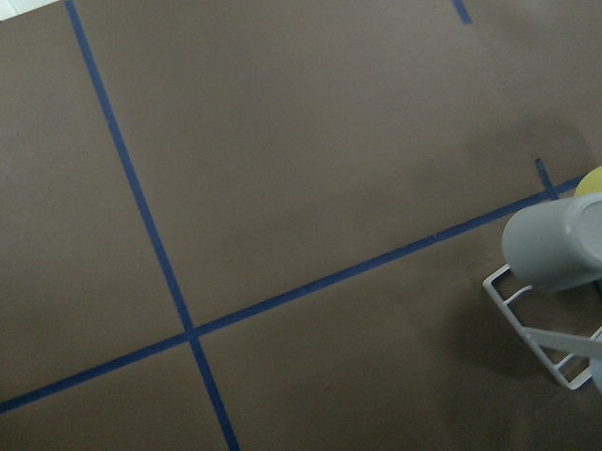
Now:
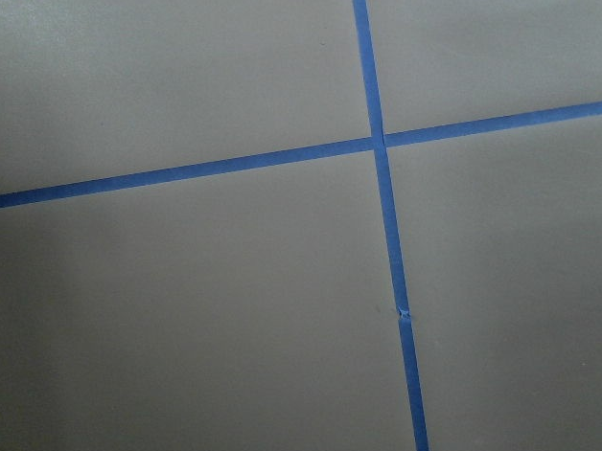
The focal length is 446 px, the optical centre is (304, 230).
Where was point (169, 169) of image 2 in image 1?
[36, 393]
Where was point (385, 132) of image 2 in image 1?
[194, 326]
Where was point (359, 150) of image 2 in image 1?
[178, 345]
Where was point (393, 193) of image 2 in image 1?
[210, 372]
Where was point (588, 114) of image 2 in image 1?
[340, 279]
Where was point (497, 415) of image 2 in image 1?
out of view
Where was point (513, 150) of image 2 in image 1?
[292, 318]
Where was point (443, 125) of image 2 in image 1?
[236, 312]
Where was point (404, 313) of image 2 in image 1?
out of view
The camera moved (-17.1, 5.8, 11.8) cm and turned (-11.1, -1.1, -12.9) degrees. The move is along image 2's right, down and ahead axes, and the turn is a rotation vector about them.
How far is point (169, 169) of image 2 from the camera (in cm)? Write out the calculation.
In image 1: (36, 393)
Lens distortion: small
With the camera's turn undone = (36, 393) rotated by (11.1, 1.1, 12.9) degrees = (38, 241)
Disparity in x = 38 - 169 = -131 px
Pixels from centre = 38 - 304 = -266 px
Depth = (focal length * move right - pixels from centre * move ahead) / disparity = (446 * (-17.1) - (-266) * 11.8) / (-131) = (-7626.6 - (-3138.8)) / (-131) = -4487.8 / (-131) = 34.3 cm
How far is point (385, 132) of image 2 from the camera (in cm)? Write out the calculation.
In image 1: (194, 326)
Lens distortion: small
With the camera's turn undone = (194, 326) rotated by (11.1, 1.1, 12.9) degrees = (196, 213)
Disparity in x = 196 - 385 = -189 px
Pixels from centre = 196 - 304 = -108 px
Depth = (focal length * move right - pixels from centre * move ahead) / disparity = (446 * (-17.1) - (-108) * 11.8) / (-189) = (-7626.6 - (-1274.4)) / (-189) = -6352.2 / (-189) = 33.6 cm
